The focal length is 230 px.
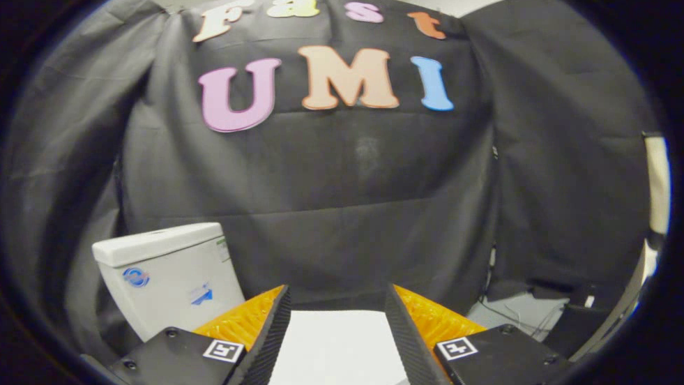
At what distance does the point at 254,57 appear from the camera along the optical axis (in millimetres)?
667

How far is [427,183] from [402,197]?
0.393ft

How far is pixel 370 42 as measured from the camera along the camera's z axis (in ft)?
2.38

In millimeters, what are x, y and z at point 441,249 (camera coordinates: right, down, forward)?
(406, 261, 839)

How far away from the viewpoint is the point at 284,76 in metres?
0.69

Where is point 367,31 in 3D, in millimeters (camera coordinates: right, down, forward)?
(106, -781, 722)

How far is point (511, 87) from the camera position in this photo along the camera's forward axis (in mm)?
816

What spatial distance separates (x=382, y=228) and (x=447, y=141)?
46.9 cm

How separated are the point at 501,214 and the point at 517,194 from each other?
13.7cm

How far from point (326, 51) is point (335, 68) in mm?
97

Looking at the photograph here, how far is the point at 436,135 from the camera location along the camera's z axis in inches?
31.67

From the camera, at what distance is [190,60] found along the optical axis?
2.043 feet

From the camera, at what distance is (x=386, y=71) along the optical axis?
2.444ft

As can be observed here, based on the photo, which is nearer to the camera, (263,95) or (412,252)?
(263,95)

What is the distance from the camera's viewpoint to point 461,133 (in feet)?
2.73

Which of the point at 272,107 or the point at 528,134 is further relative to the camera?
the point at 528,134

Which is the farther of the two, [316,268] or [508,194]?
[508,194]

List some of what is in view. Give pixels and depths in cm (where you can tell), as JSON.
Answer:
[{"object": "toilet lid", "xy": [336, 355]}, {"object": "white cistern", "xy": [169, 275]}, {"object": "black cloth wall", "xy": [336, 206], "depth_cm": 75.9}]
